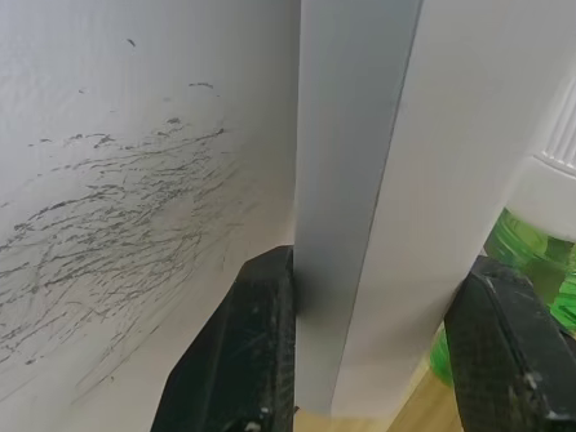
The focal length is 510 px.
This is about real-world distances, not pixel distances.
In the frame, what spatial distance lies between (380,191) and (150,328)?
7.4 centimetres

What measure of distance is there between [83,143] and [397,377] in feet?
0.241

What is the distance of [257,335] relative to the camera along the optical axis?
0.067 metres

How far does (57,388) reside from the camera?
0.347ft

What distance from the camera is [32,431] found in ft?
0.353

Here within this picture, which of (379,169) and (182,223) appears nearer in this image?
(379,169)

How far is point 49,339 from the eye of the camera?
0.096 m

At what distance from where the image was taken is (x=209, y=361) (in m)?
0.066

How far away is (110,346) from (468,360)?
0.074 metres

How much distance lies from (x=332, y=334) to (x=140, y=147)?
0.046m

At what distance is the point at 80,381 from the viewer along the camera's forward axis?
0.110m

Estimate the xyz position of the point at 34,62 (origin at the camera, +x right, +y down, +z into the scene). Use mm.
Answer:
(-32, -19, 67)

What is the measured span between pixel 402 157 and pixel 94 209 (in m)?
0.052

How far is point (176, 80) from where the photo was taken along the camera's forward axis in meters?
0.083

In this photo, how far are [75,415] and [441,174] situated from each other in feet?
0.322

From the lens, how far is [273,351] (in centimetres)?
6.5

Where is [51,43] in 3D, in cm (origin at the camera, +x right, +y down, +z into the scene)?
(-3.0, -2.2, 6.7)

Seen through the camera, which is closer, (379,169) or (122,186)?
(379,169)

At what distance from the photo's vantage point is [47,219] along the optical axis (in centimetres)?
8.0

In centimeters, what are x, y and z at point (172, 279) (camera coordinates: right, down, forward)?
(-2.5, 1.4, 11.3)
